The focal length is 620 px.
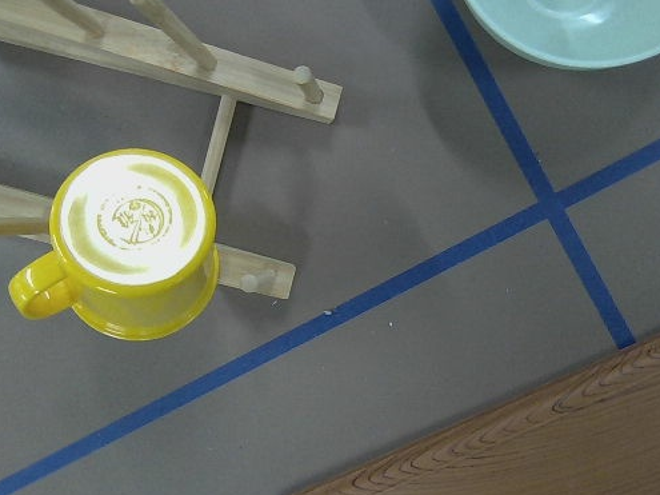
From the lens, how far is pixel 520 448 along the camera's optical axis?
0.328 m

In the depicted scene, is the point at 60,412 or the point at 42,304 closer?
the point at 42,304

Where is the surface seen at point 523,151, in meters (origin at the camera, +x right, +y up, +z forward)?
(0.106, 0.053, 0.338)

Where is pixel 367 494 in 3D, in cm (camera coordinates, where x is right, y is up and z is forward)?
(2.0, -13.4, 33.9)

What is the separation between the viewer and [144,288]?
249 millimetres

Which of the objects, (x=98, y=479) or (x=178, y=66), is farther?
(x=98, y=479)

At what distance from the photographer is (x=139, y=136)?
0.363m

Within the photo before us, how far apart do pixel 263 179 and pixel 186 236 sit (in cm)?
10.5

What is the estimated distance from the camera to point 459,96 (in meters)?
0.342

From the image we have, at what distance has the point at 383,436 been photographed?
1.153 feet

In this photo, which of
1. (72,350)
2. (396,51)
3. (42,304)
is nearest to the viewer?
(42,304)

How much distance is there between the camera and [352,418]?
35.4cm

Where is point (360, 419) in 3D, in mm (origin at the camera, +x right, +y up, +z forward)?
(17, -98, 353)

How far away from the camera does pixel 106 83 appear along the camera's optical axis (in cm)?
36.5

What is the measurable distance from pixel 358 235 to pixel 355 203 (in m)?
0.018

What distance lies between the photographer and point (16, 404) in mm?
378

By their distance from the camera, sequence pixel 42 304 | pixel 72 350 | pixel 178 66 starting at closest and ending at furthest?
pixel 42 304, pixel 178 66, pixel 72 350

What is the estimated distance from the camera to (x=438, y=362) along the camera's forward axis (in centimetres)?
34.7

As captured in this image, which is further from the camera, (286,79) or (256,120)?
(256,120)

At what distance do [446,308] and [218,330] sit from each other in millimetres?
132

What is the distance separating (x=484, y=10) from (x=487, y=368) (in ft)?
0.616

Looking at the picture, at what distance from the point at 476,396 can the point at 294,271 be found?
12.3cm
